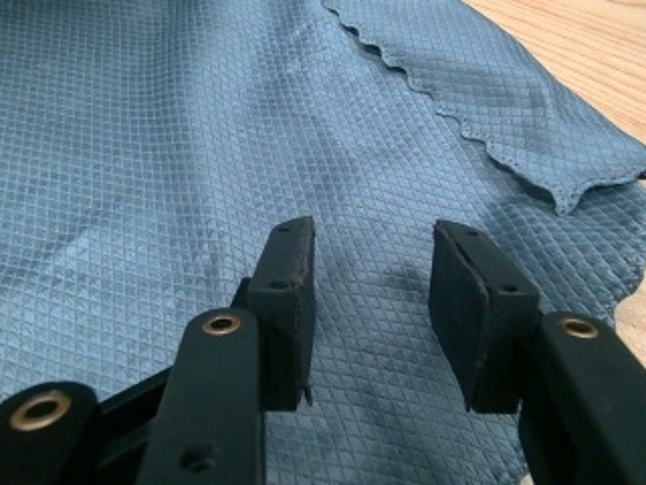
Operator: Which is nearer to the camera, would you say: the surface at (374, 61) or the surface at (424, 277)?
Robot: surface at (424, 277)
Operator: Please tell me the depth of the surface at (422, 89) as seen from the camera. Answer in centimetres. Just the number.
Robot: 14
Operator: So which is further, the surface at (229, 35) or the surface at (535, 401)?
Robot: surface at (229, 35)
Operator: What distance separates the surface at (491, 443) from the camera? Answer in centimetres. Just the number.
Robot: 8
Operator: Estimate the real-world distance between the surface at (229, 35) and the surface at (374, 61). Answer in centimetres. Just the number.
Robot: 5
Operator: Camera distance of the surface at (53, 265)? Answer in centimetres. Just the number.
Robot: 11
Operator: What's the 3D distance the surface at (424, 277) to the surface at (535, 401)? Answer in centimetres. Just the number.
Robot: 4
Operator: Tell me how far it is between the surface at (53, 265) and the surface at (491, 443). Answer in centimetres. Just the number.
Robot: 11
